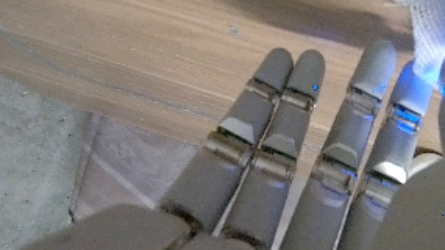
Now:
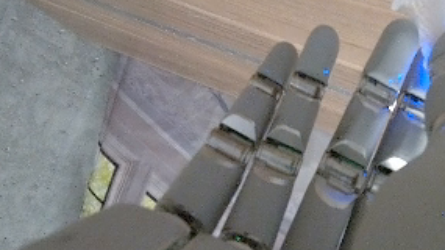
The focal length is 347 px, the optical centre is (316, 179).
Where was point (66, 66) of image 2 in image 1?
[29, 130]
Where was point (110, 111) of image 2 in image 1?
[81, 176]
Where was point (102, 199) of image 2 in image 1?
out of view
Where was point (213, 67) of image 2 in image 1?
[204, 132]
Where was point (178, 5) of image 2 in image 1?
[176, 84]
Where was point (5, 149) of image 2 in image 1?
out of view
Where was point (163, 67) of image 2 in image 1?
[142, 127]
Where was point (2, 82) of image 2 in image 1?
out of view
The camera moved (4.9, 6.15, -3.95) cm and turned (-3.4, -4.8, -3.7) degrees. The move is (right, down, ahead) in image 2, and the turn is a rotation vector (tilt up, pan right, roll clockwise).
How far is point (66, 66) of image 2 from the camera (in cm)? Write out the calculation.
Same point in image 1: (29, 130)
Lens distortion: small, but non-square pixels can throw off triangulation
Depth by eye ≈ 73.8 cm
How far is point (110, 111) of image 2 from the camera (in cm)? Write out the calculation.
Same point in image 1: (81, 176)
Lens distortion: small, but non-square pixels can throw off triangulation
Depth by eye ≈ 74.8 cm
